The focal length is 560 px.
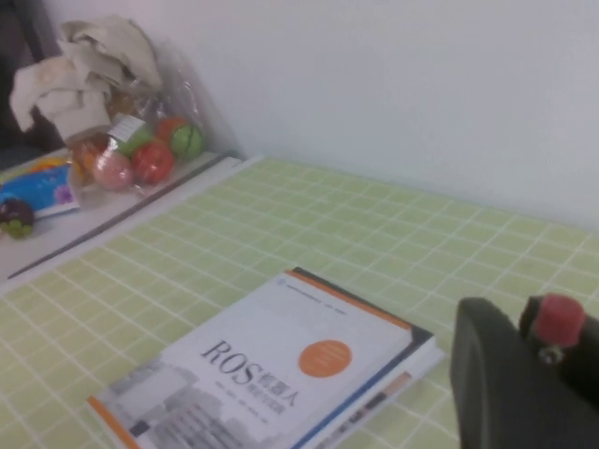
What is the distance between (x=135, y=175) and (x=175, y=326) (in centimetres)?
52.8

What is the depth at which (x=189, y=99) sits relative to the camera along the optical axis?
1.28 meters

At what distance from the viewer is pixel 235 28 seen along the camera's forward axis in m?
1.05

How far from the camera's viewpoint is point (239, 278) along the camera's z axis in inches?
29.79

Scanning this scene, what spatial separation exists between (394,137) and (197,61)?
1.681 ft

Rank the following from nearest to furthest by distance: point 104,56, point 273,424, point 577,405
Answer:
1. point 577,405
2. point 273,424
3. point 104,56

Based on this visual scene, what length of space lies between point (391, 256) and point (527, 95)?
25.7 cm

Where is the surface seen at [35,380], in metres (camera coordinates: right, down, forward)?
(-0.289, 0.169, 0.643)

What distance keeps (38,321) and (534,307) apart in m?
0.75

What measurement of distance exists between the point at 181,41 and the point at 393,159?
569 millimetres

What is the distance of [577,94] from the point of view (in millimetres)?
651

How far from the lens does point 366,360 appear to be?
52.5 centimetres

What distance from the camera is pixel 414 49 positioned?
0.78 m

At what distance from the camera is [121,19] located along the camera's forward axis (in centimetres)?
128.5

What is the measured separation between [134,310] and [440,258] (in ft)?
1.30

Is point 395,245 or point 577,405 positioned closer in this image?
point 577,405

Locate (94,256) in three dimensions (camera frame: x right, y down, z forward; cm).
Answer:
(-30.9, 4.0, 88.7)

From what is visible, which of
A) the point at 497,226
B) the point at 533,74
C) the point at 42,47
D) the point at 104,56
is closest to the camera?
the point at 533,74

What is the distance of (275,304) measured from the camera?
628 mm

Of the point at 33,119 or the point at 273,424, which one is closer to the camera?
the point at 273,424

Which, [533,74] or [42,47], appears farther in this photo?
[42,47]

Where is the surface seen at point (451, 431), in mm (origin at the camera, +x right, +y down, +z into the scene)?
(136, 171, 486)

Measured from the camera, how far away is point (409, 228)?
0.79 m
